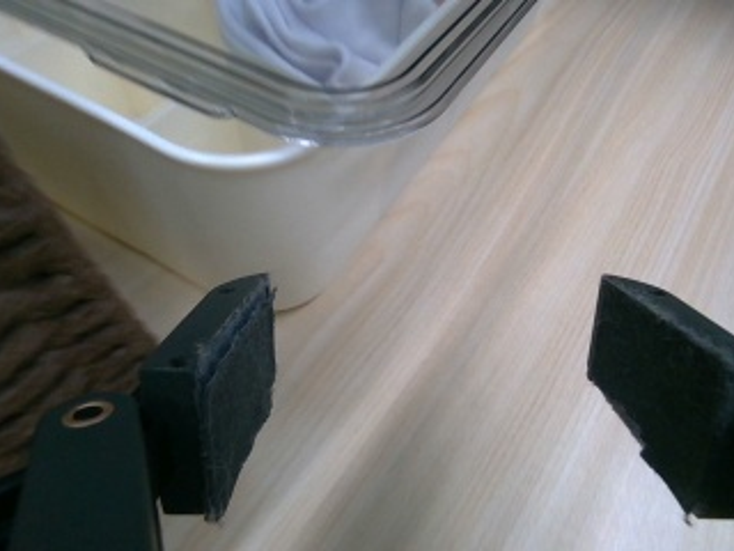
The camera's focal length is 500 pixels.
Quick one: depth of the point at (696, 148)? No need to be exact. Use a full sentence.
The point at (696, 148) appears at a camera distance of 23 cm.
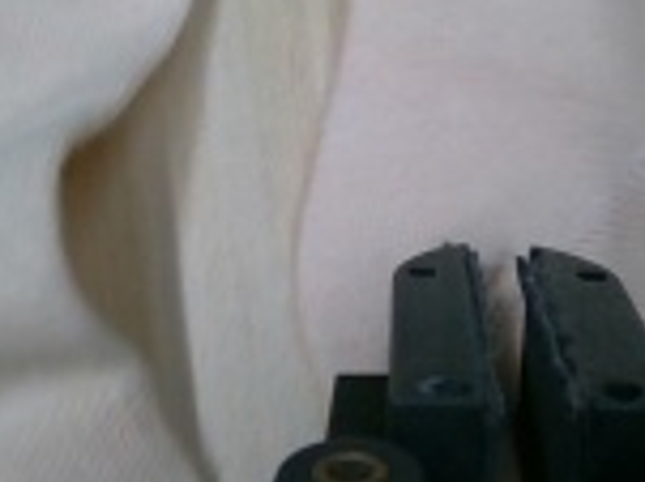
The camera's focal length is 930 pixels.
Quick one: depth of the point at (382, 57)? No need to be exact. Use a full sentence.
The point at (382, 57) appears at a camera distance of 12 cm.
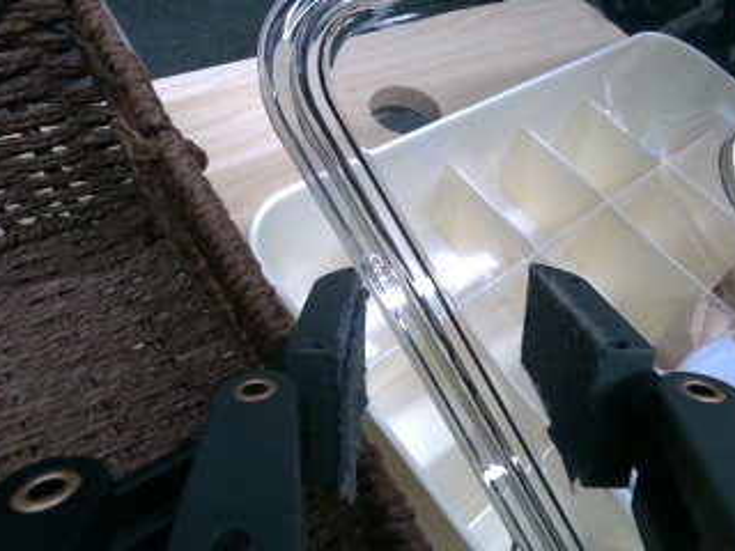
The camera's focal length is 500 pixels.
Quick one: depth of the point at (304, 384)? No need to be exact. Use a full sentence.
The point at (304, 384) appears at a camera distance of 8 cm.
